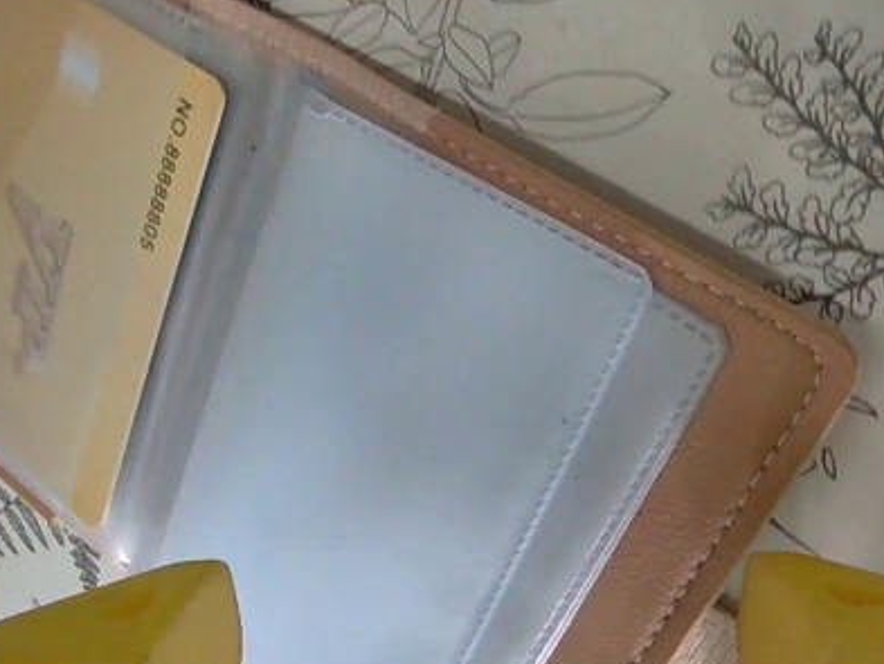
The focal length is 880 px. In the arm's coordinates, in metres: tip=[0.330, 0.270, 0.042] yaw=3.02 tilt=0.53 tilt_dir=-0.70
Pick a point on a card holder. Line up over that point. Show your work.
Card holder: pixel (480, 433)
Where the gripper would land: (576, 502)
Gap right in the picture: about -0.014 m
Gap up in the picture: about 0.008 m
Picture right, in the arm's axes = (cos(yaw), sin(yaw)) = (cos(3.02), sin(3.02)) = (-0.993, 0.121)
Picture up, in the arm's axes = (-sin(yaw), cos(yaw)) = (-0.121, -0.993)
Move = gap right * picture right + gap up * picture up = -0.014 * (-0.993, 0.121) + 0.008 * (-0.121, -0.993) = (0.013, -0.010) m
Target = tip + move = (0.330, 0.270) + (0.013, -0.010) = (0.343, 0.260) m
Distance to move = sqrt(0.013^2 + (-0.010)^2) = 0.016 m
Lined up before the move (within 0.02 m)? 0.016 < 0.02, so yes
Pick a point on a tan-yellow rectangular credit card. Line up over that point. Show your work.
Tan-yellow rectangular credit card: pixel (79, 124)
Where the gripper would land: (576, 502)
Gap right in the picture: about -0.084 m
Gap up in the picture: about 0.051 m
Picture right, in the arm's axes = (cos(yaw), sin(yaw)) = (cos(3.02), sin(3.02)) = (-0.993, 0.121)
Picture up, in the arm's axes = (-sin(yaw), cos(yaw)) = (-0.121, -0.993)
Move = gap right * picture right + gap up * picture up = -0.084 * (-0.993, 0.121) + 0.051 * (-0.121, -0.993) = (0.077, -0.061) m
Target = tip + move = (0.330, 0.270) + (0.077, -0.061) = (0.407, 0.209) m
Distance to move = sqrt(0.077^2 + (-0.061)^2) = 0.098 m
Lined up before the move (within 0.02 m)? 0.098 >= 0.02, so no
